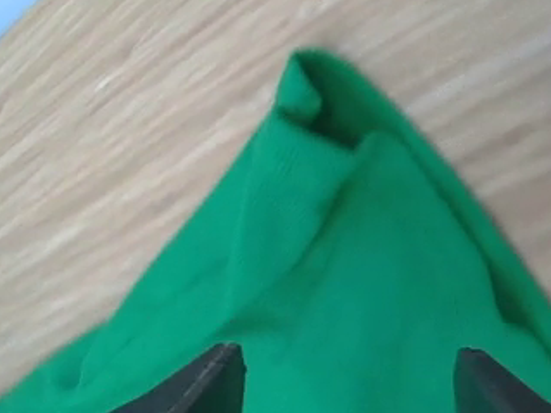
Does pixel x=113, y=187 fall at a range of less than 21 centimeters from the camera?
nope

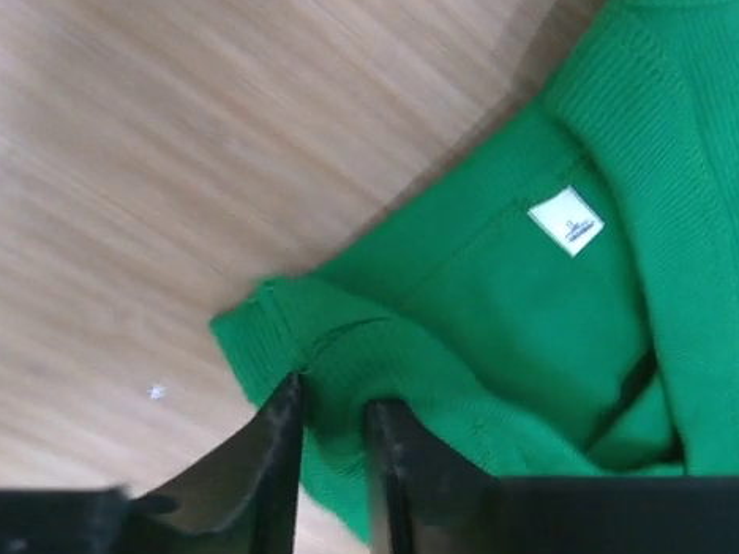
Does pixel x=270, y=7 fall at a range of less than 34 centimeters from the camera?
yep

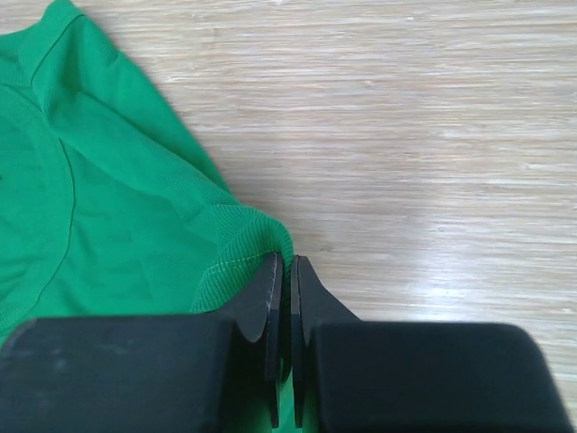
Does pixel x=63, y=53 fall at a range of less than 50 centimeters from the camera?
yep

